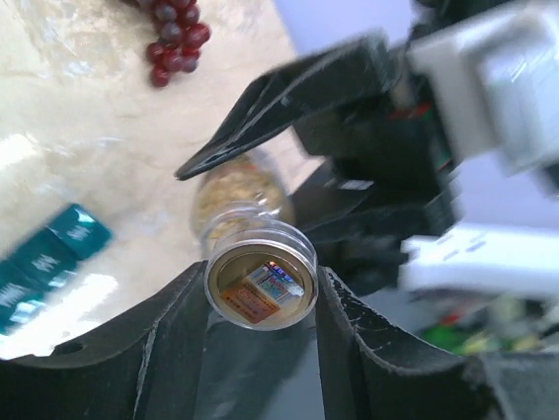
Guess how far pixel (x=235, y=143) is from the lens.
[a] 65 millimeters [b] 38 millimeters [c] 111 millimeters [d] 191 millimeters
d
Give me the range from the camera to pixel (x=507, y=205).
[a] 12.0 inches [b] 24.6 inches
b
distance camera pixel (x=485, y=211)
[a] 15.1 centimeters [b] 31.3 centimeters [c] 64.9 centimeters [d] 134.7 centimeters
c
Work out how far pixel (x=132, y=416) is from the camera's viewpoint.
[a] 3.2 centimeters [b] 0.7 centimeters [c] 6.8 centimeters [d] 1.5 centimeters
c
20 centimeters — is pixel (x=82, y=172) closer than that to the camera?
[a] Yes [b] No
b
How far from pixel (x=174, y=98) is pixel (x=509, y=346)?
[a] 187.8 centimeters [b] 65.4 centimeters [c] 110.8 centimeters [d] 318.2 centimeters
b
